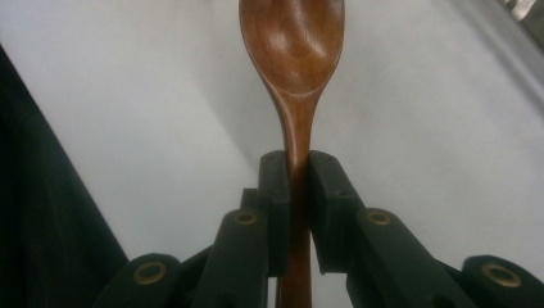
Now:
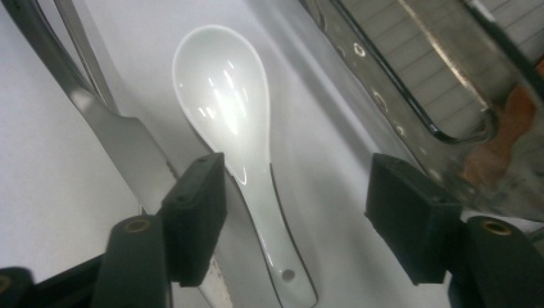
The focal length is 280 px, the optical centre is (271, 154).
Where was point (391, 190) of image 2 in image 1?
on the gripper
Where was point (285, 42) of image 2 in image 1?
out of view
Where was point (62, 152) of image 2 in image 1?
out of view
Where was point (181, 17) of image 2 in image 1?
out of view
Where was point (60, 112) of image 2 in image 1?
out of view
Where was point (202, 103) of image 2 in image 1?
out of view
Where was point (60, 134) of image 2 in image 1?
out of view
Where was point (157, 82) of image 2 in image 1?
out of view
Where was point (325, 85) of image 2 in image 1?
out of view
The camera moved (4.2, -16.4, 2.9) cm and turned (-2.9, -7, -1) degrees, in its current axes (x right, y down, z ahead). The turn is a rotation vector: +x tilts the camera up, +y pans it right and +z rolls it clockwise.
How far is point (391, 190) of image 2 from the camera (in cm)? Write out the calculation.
Match in image 1: it moves with the camera, so can't triangulate
Depth by eye ≈ 8.4 cm
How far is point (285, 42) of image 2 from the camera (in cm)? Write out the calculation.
Match in image 1: out of view, so can't triangulate
Depth by eye ≈ 14.4 cm
